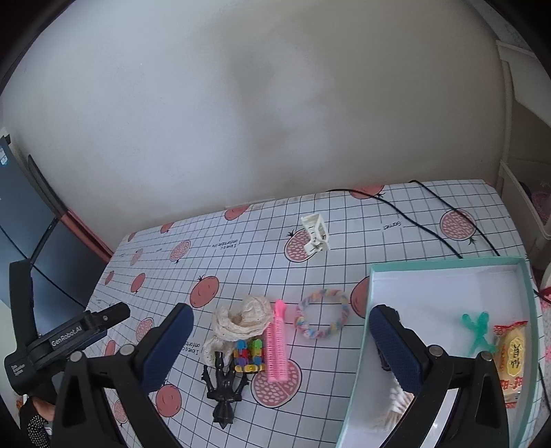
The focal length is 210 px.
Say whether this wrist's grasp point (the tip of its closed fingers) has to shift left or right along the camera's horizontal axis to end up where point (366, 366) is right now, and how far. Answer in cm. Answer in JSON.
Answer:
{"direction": "right", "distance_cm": 9.3}

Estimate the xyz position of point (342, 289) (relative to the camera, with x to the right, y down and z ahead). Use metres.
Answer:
(0.083, 0.062, 0.268)

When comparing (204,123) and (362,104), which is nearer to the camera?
(362,104)

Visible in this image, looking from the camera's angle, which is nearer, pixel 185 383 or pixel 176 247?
pixel 185 383

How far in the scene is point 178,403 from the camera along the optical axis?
0.235 m

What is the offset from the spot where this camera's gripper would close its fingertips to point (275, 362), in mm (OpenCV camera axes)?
(-5, 103, 90)

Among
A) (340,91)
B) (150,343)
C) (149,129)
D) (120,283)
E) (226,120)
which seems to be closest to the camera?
(150,343)

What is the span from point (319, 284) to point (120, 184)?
845 mm

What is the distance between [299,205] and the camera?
40.6 cm

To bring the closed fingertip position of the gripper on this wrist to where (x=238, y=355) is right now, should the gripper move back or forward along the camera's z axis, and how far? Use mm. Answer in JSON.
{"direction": "forward", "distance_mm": 93}

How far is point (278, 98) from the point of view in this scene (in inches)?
13.36

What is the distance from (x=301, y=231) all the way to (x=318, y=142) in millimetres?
197

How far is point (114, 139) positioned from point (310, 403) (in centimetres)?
82.3

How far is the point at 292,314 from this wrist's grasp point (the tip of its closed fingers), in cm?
15.8

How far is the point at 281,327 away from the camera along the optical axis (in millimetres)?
249

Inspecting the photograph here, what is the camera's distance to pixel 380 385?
0.547 feet

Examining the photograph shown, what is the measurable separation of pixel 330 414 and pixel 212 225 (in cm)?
45.5

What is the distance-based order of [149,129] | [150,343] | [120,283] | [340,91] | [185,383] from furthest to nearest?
[120,283] > [149,129] > [340,91] > [185,383] > [150,343]

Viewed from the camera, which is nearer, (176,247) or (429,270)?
(429,270)

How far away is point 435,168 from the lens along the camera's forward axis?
0.349m

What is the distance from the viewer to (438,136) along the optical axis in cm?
29.4

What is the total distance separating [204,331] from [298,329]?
16.1cm

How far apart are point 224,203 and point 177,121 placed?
0.926 ft

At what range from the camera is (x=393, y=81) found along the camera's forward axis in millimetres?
249

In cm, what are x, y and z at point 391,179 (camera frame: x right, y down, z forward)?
(25.1, -14.2, 41.2)

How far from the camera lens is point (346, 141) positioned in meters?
0.381

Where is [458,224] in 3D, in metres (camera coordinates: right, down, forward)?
(0.274, -0.028, 0.238)
